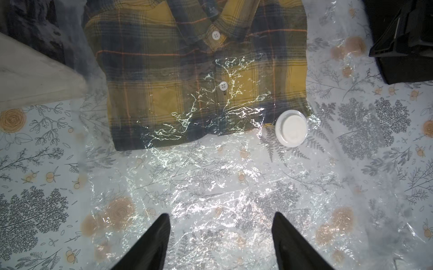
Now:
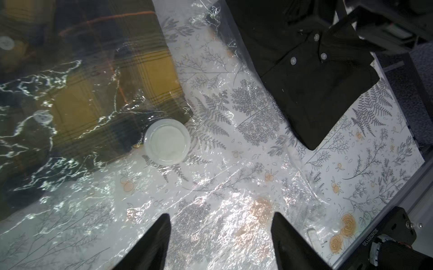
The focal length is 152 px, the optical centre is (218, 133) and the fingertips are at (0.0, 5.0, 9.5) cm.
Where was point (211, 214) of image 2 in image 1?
[300, 203]
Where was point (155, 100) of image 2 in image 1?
[290, 95]
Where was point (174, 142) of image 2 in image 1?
[299, 129]
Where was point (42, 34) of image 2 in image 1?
[243, 34]
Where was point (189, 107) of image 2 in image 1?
[310, 107]
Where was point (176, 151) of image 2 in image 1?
[298, 137]
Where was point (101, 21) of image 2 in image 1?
[276, 31]
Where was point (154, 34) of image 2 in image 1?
[303, 46]
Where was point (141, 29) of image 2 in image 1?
[297, 42]
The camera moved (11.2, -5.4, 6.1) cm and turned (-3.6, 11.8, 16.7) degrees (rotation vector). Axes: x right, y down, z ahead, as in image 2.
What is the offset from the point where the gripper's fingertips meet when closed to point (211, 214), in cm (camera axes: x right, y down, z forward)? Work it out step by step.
Match in image 1: (300, 203)
Lens distortion: small
Without the rotation = (300, 203) rotated by (3.6, -11.8, -16.7) degrees = (275, 167)
Parallax in x = 275 - 211 = 64 px
Pixels from centre = 275 - 218 = 57 px
Depth = (focal length * move right - pixels from centre * move ahead) / parallax = (152 * 11.2 - 57 * 6.1) / 64 = (1702.4 - 347.7) / 64 = 1354.7 / 64 = 21.2 cm
Right of the camera: about -0.9 cm
Down from the camera: about 10.5 cm
From the fingertips = (right, down, depth) - fingertips = (-0.9, 10.5, 21.2) - (0.0, 5.0, 9.5) = (-0.9, 5.5, 11.7) cm
Between the fingers? no
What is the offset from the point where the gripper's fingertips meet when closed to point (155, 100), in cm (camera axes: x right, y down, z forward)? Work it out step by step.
Match in image 1: (290, 95)
Lens distortion: small
Without the rotation = (290, 95) rotated by (3.6, -11.8, -16.7) degrees = (242, 74)
Parallax in x = 242 - 155 = 87 px
Pixels from centre = 242 - 218 = 24 px
Depth = (focal length * move right - pixels from centre * move ahead) / parallax = (152 * 11.2 - 24 * 6.1) / 87 = (1702.4 - 146.4) / 87 = 1556 / 87 = 17.9 cm
Right of the camera: about -7.3 cm
Down from the camera: about -3.6 cm
From the fingertips = (right, down, depth) - fingertips = (-7.3, -3.6, 17.9) - (0.0, 5.0, 9.5) = (-7.3, -8.6, 8.4) cm
Between the fingers? no
